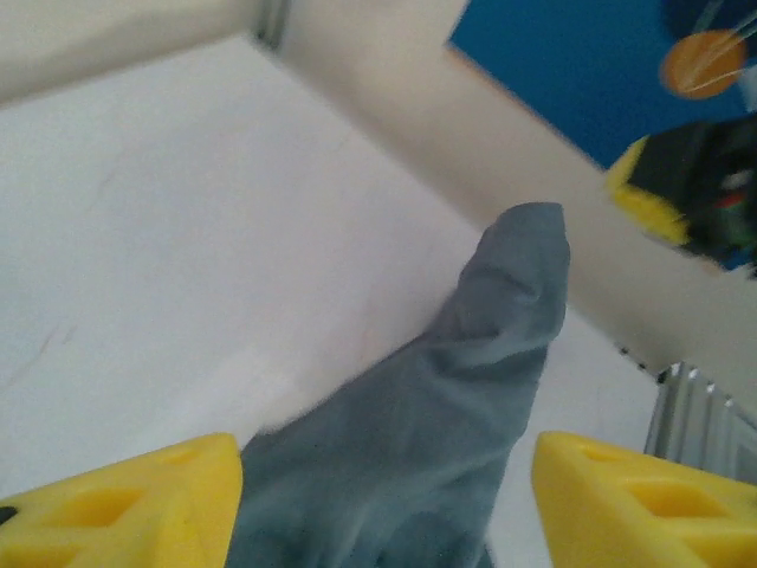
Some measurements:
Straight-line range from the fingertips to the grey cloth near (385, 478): 0.274 m.
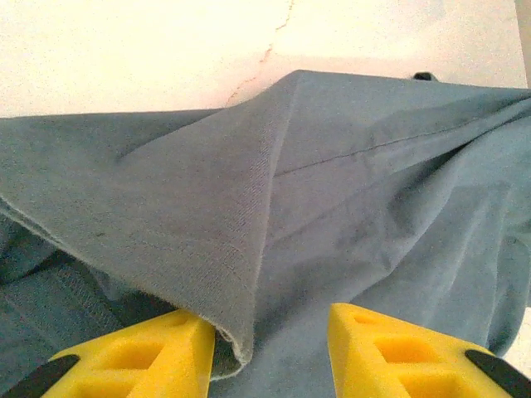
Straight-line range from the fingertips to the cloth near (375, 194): 0.160 m.
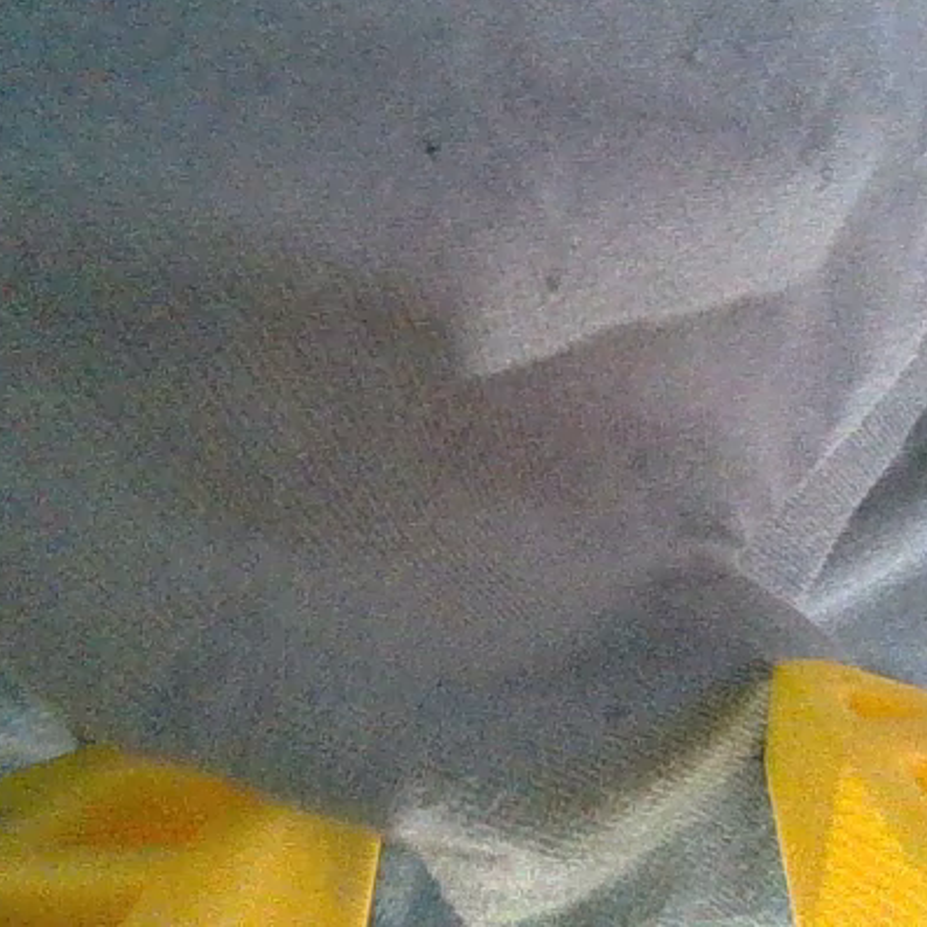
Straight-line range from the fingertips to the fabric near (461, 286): 0.045 m.
